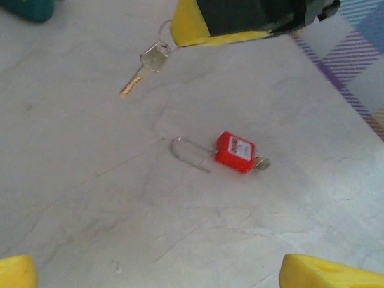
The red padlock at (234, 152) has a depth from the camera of 33.5 cm.
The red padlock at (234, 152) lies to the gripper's right.
